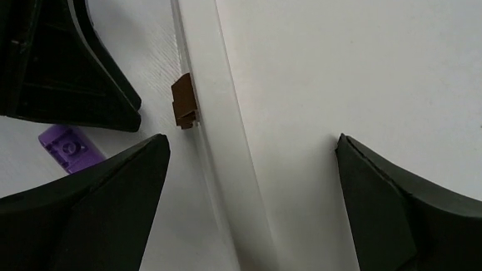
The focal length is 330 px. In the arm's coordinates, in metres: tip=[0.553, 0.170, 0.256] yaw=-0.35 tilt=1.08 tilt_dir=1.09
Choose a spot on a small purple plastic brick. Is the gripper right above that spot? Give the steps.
Small purple plastic brick: pixel (67, 145)
Spot straight below the gripper: (252, 142)
Gap right in the image ~ -0.146 m
Gap up in the image ~ 0.007 m
Image right, in the arm's axes = (cos(yaw), sin(yaw)) = (cos(-0.35), sin(-0.35)) = (0.939, -0.343)
Image up, in the arm's axes = (-sin(yaw), cos(yaw)) = (0.343, 0.939)
Move = gap right * image right + gap up * image up = -0.146 * (0.939, -0.343) + 0.007 * (0.343, 0.939) = (-0.135, 0.057) m
Target = tip + move = (0.553, 0.170) + (-0.135, 0.057) = (0.418, 0.227) m
Length of the move = sqrt((-0.135)**2 + 0.057**2) = 0.147 m
Lined up (within 0.02 m)? 0.147 >= 0.02, so no
